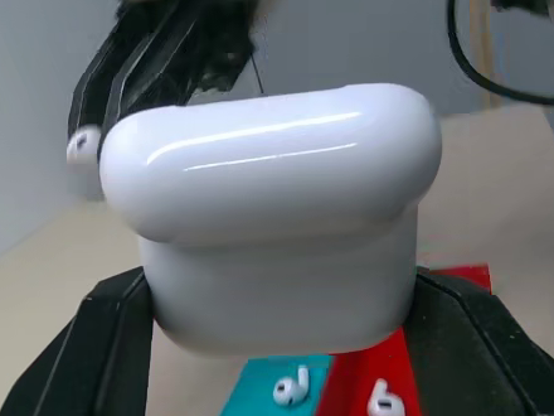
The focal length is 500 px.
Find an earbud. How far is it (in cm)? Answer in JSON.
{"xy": [291, 392], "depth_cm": 26.6}
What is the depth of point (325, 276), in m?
0.086
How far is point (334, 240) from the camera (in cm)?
8.3
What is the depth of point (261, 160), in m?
0.072
